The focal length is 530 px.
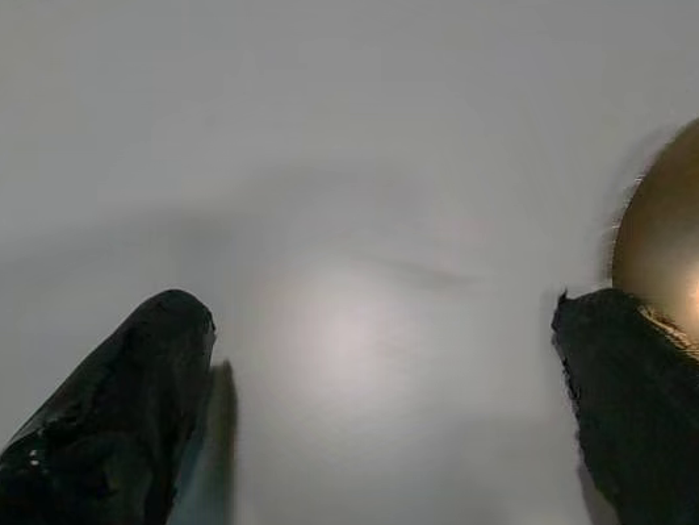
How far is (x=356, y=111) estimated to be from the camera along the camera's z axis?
0.14 meters

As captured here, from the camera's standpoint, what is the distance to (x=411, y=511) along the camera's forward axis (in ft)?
0.31

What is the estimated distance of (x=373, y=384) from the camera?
10.8 centimetres

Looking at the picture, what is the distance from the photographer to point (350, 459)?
10.1 centimetres

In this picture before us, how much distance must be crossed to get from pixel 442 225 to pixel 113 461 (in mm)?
84

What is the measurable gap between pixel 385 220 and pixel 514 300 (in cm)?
3.5

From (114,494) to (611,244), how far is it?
10.3 centimetres

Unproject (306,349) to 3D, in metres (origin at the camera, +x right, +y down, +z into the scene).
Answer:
(-0.009, 0.019, 0.114)

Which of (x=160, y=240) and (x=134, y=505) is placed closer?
(x=134, y=505)

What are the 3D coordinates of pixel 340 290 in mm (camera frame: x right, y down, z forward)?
(-2, 6, 119)

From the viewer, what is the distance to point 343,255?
0.12 m

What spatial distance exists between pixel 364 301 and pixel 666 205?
0.219 ft

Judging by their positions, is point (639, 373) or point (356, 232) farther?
point (356, 232)

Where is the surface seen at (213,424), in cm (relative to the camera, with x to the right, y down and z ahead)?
(-2.8, 3.3, 10.8)

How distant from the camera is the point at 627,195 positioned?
0.12m

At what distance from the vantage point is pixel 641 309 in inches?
3.58

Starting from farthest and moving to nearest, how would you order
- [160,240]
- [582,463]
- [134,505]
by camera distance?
[160,240], [582,463], [134,505]

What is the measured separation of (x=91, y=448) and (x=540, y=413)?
7.6cm

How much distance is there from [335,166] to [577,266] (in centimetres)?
6.1

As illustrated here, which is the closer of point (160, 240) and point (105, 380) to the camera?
point (105, 380)

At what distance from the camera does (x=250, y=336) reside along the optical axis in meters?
0.12

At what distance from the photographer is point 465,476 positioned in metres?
0.10

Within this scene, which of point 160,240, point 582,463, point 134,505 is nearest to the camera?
point 134,505
